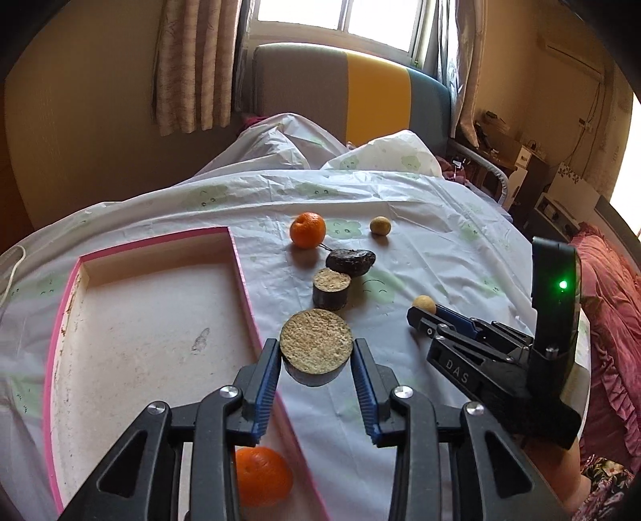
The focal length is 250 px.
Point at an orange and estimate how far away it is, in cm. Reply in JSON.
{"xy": [305, 230], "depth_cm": 25.6}
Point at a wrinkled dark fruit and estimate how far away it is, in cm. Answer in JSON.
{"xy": [355, 263], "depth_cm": 22.5}
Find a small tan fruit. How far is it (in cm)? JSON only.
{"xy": [381, 227], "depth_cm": 30.0}
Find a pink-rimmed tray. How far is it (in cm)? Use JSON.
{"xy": [154, 319], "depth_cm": 18.3}
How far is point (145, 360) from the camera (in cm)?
15.5
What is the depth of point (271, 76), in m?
0.69
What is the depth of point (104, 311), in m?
0.17
